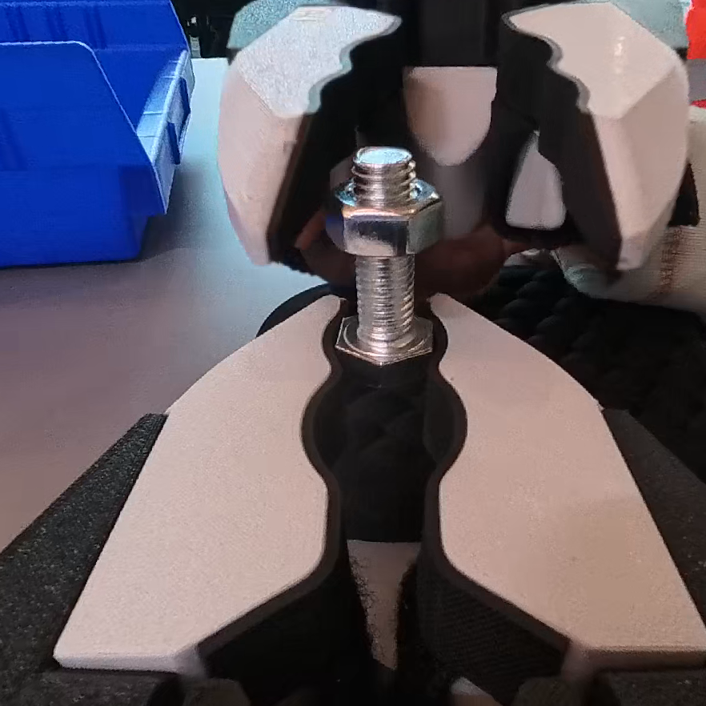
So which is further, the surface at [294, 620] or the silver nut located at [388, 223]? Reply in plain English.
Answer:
Of the pair the surface at [294, 620] and the silver nut located at [388, 223], the one farther out is the silver nut located at [388, 223].
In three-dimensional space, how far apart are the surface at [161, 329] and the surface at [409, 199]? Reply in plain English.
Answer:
The real-world distance between the surface at [161, 329] and the surface at [409, 199] is approximately 20.7 cm.
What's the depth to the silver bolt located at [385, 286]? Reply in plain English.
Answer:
From where the picture was taken, the silver bolt located at [385, 286] is about 10.3 cm away.
